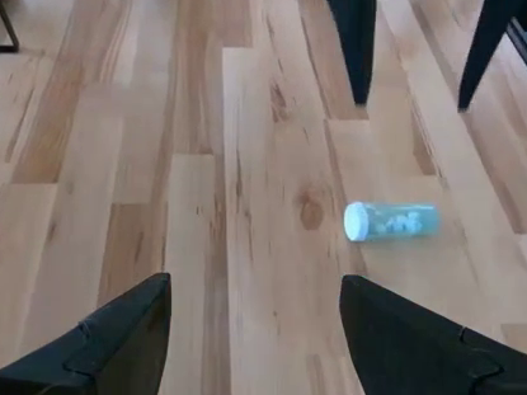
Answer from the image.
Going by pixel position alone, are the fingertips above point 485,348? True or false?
true

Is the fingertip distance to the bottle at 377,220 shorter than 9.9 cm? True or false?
false

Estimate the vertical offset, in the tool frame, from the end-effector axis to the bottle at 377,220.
down by 4.2 cm

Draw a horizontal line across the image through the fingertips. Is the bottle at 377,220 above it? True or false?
true

